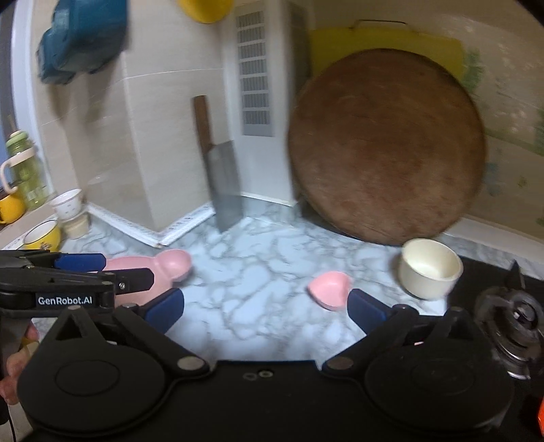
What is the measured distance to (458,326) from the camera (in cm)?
6.8

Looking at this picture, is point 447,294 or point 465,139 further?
point 447,294

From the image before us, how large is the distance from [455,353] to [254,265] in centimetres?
42.2

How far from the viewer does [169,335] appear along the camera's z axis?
33.2 centimetres

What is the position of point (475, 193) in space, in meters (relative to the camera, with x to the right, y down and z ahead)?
(0.371, -0.067, 0.333)

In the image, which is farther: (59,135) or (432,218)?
(59,135)

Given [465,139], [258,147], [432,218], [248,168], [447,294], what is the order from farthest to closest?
[248,168] → [258,147] → [432,218] → [447,294] → [465,139]

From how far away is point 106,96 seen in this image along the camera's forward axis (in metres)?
0.336

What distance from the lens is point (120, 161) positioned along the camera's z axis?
0.399 metres

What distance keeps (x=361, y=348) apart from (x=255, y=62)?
514 mm

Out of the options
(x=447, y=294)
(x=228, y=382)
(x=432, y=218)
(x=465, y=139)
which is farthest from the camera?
(x=432, y=218)

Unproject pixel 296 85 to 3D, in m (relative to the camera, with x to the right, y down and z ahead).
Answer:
(0.059, -0.290, 0.443)

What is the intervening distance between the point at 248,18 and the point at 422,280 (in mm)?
570

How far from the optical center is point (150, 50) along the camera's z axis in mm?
305

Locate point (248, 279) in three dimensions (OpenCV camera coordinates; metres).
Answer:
(-0.032, 0.084, 0.432)

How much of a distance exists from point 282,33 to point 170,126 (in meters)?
0.272

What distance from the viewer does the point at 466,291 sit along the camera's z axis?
33.8 cm

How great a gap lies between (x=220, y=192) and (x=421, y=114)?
16.64 inches

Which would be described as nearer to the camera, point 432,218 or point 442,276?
point 442,276

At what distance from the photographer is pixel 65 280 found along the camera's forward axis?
4.60 inches

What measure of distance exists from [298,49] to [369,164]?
10.80 inches

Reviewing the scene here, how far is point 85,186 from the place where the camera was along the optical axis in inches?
23.41

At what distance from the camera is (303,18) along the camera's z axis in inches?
15.59
